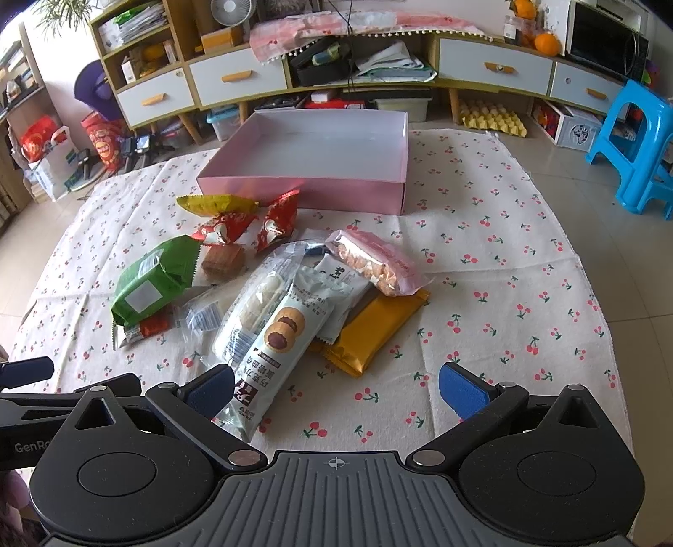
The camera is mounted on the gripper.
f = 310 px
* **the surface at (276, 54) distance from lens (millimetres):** 851
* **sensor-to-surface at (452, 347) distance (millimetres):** 242
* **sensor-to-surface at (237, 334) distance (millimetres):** 230
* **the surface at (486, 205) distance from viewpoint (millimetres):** 334
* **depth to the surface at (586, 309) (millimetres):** 230
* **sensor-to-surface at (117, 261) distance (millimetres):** 343
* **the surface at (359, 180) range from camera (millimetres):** 309
